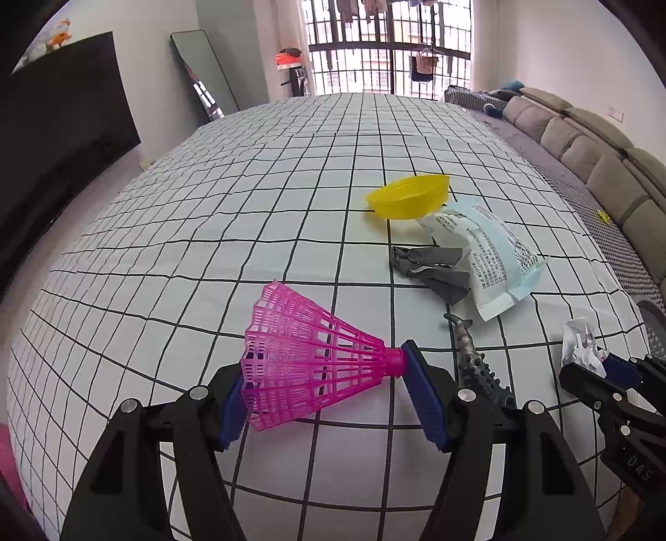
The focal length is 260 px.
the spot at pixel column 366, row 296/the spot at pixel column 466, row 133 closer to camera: the spot at pixel column 366, row 296
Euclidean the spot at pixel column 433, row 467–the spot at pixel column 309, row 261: 17 cm
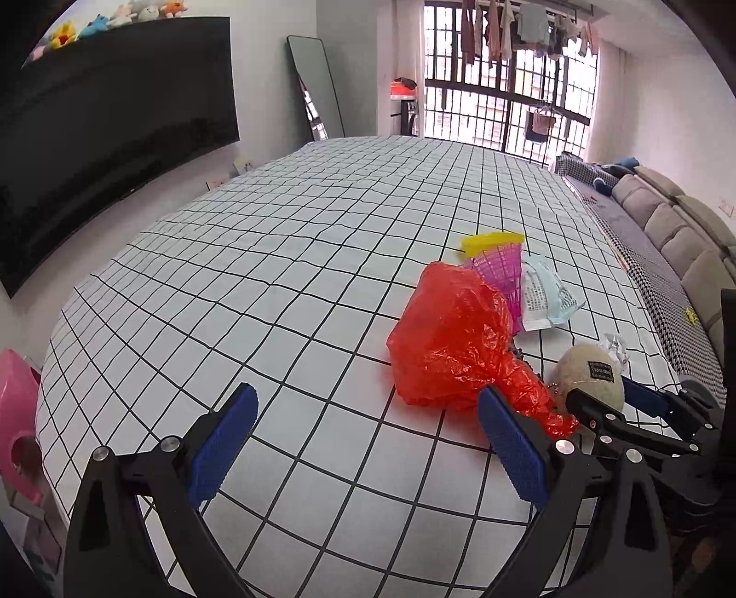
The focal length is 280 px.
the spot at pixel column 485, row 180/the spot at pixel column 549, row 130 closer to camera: the spot at pixel column 485, row 180
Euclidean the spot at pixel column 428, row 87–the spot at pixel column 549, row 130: 169 cm
